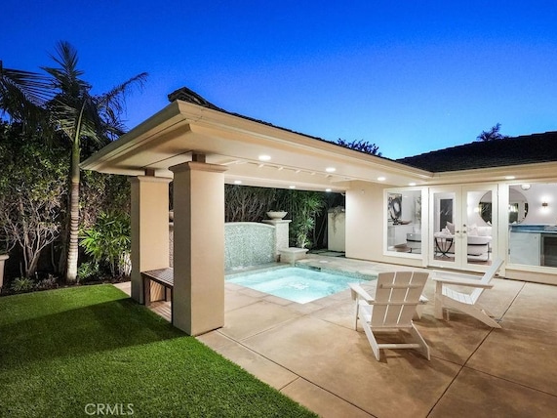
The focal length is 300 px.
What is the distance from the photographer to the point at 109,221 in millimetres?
7938

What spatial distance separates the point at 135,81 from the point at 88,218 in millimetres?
3803

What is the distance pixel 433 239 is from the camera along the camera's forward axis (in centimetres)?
946

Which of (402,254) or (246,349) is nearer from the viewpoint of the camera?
(246,349)

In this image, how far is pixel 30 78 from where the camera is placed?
5945 millimetres

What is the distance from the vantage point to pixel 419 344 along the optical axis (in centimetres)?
378

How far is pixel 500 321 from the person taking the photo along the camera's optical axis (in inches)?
190

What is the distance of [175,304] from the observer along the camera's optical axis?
15.5ft

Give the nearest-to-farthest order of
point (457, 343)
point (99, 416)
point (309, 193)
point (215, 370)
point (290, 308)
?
point (99, 416) < point (215, 370) < point (457, 343) < point (290, 308) < point (309, 193)

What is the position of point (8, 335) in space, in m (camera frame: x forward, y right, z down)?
(4.39, -3.89, 1.82)

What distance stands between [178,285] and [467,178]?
8.03m

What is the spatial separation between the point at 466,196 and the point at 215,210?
25.4 ft

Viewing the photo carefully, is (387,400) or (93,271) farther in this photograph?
(93,271)

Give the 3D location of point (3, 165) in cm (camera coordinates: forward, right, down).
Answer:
(678, -612, -97)

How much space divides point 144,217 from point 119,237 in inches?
93.7

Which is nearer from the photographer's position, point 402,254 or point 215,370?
point 215,370

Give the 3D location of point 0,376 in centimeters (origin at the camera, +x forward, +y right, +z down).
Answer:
(331, -302, 182)

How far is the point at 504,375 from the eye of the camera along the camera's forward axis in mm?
3226

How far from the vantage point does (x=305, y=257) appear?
11458mm

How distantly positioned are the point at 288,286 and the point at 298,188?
4.35 meters

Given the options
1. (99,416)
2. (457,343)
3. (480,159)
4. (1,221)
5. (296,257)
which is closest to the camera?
(99,416)

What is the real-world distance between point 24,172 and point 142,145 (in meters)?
4.85

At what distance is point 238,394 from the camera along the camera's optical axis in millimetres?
2917
